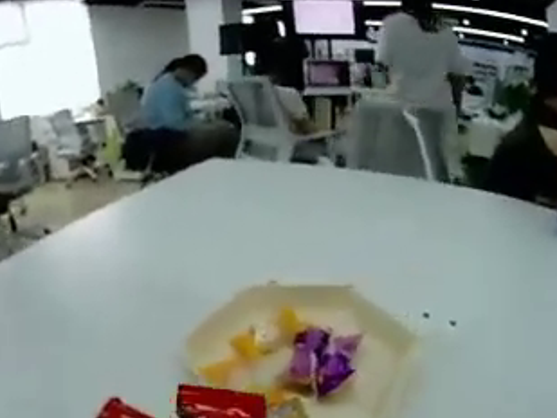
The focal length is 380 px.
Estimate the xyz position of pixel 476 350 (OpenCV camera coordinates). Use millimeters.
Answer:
(203, 129, 325)

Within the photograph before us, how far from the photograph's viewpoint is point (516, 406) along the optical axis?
0.853ft

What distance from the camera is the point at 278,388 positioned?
0.273m

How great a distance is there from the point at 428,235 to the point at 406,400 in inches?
12.19

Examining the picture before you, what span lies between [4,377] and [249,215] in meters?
0.391

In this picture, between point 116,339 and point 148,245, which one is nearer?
point 116,339

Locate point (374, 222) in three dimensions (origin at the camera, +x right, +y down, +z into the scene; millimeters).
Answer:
(142, 17, 558)

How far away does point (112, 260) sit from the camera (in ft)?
1.431

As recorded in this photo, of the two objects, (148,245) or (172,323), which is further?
(148,245)

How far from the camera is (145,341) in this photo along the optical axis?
318 millimetres

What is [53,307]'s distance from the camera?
350mm

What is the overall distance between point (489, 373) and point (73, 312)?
0.424 meters

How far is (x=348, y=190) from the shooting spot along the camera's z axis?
0.666m

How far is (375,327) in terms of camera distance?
1.110 ft

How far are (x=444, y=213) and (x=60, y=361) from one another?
599 millimetres

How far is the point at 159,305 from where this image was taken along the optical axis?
36.6cm

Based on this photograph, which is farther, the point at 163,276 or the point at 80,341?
the point at 163,276

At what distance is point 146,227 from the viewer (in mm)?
517

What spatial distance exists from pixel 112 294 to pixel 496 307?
44.1cm

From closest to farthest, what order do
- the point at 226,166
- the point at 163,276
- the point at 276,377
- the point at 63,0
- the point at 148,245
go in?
the point at 276,377 → the point at 163,276 → the point at 148,245 → the point at 226,166 → the point at 63,0

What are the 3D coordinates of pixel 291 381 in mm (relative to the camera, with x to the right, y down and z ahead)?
(13, 134, 279)

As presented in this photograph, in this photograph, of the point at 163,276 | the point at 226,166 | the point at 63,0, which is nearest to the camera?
the point at 163,276

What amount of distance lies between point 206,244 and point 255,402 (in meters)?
0.361
